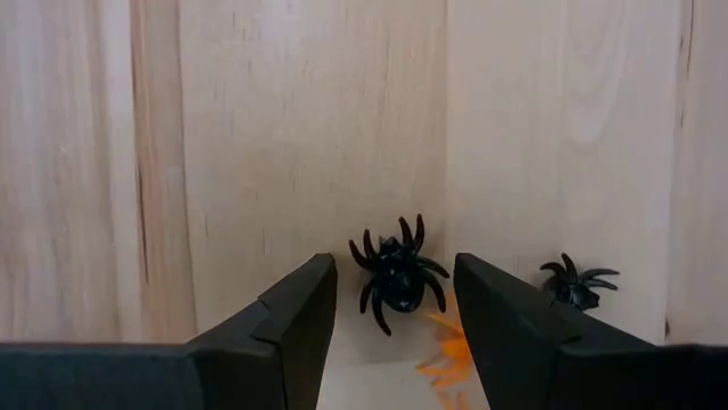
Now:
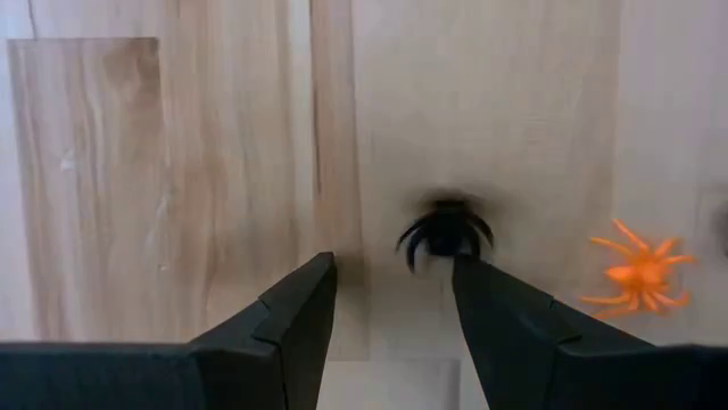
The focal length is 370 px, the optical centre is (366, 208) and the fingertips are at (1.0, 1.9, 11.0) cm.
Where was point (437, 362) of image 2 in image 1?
out of view
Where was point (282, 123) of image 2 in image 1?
[101, 206]
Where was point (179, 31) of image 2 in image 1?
out of view
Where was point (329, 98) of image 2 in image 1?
[157, 179]
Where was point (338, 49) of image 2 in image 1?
[165, 123]
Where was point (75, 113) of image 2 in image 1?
out of view
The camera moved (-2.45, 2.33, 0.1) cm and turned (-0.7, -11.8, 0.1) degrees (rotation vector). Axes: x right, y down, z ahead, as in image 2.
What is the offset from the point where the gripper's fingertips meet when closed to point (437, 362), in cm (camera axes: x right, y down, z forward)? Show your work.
Match in image 1: out of view, so can't triangulate
Estimated depth ≈ 11.3 cm
Right of the camera = (x - centre x) · depth / focal length = (437 - 366) · 11.3 / 370 = 2.2 cm
Down from the camera = (y - centre y) · depth / focal length = (362 - 208) · 11.3 / 370 = 4.7 cm
Offset = (right, down, depth) - fingertips = (2.2, 4.7, 11.3) - (1.0, 1.9, 11.0) = (1.2, 2.8, 0.3) cm
Between the fingers? no
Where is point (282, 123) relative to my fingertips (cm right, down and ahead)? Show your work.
Match in image 1: (101, 206)
Lens distortion: small
Without the rotation = (101, 206) rotated by (0.7, 11.8, -0.1) degrees = (203, 202)
Disparity in x = 203 - 282 = -79 px
Pixels from centre = 203 - 366 = -163 px
Depth = (focal length · move right - pixels from centre · move ahead) / disparity = (370 · (-2.45) - (-163) · 0.1) / (-79) = (-906.5 - (-16.3)) / (-79) = -890.2 / (-79) = 11.3 cm
Right of the camera = (x - centre x) · depth / focal length = (282 - 366) · 11.3 / 370 = -2.6 cm
Down from the camera = (y - centre y) · depth / focal length = (123 - 208) · 11.3 / 370 = -2.6 cm
Offset = (right, down, depth) - fingertips = (-2.6, -2.6, 11.3) - (1.0, 1.9, 11.0) = (-3.6, -4.5, 0.3) cm
Between the fingers? no
